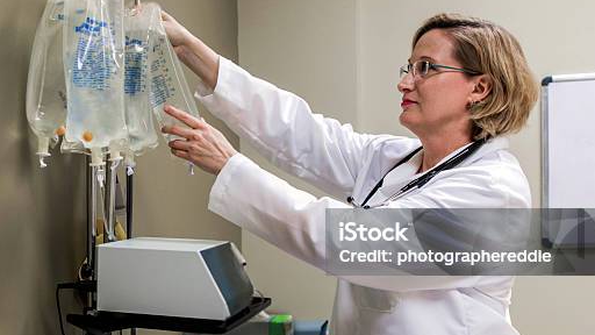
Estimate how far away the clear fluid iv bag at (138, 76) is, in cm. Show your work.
Endpoints: (137, 5), (142, 151)
Physical size ≈ 27.9 cm
Size in the image = √((142 - 137)² + (151 - 5)²) = 146 px
Focal length ≈ 650 px
Depth = focal length × physical size / size in the image = 650 × 27.9 / 146 = 124.2 cm
